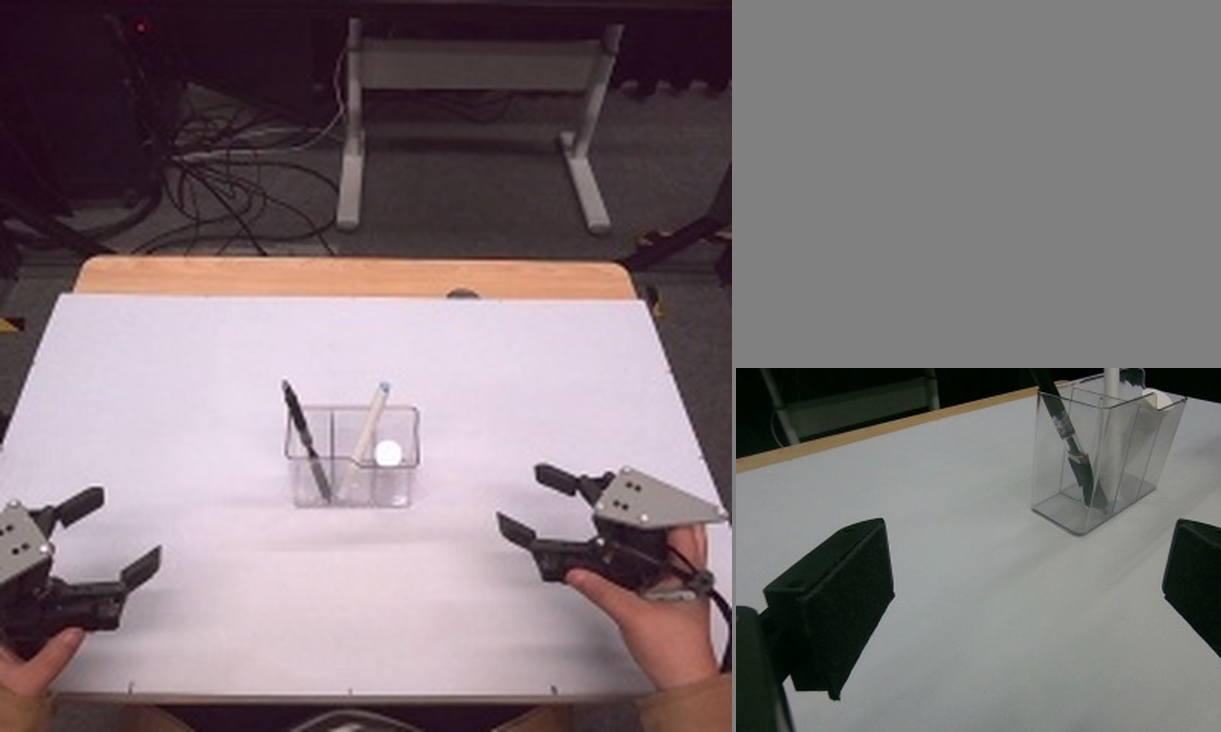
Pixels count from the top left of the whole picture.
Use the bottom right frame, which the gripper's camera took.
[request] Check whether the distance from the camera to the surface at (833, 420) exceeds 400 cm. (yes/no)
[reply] No
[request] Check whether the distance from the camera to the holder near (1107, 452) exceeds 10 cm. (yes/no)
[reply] Yes
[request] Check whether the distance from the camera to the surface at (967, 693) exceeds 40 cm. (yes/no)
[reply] No
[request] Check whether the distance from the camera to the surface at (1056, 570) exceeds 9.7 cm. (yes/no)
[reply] Yes
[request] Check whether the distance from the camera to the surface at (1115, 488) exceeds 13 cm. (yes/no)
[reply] Yes
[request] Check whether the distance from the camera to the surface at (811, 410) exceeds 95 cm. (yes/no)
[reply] Yes
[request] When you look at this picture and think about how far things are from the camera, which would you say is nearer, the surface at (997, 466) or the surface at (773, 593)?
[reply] surface at (773, 593)
